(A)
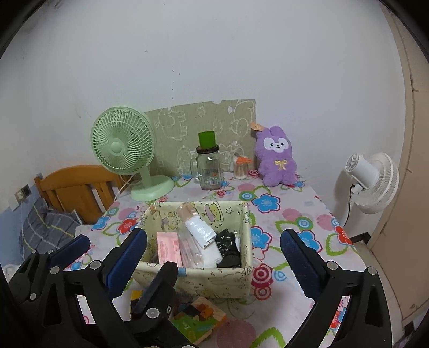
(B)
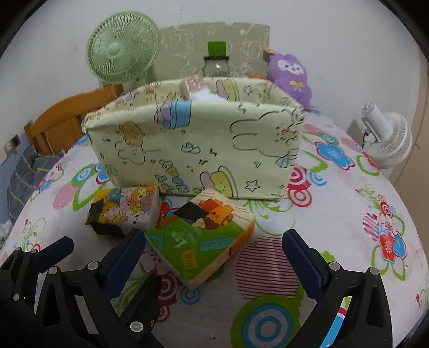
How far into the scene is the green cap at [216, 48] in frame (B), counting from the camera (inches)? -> roughly 13.2 inches
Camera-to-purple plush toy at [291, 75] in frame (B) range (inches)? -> roughly 14.7 inches
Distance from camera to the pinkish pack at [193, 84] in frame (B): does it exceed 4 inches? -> yes
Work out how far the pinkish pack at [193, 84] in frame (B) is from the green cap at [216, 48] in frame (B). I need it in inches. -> roughly 10.4 inches
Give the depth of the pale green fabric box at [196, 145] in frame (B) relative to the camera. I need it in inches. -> roughly 4.9 inches
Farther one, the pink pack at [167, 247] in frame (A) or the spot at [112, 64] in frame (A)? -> the spot at [112, 64] in frame (A)
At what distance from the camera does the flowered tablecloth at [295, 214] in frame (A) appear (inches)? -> roughly 15.4 inches
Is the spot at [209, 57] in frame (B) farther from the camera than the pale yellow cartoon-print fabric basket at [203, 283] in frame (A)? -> yes
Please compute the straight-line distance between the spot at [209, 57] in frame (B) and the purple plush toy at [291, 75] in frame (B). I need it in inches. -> roughly 9.6 inches
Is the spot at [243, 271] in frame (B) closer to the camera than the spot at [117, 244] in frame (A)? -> yes
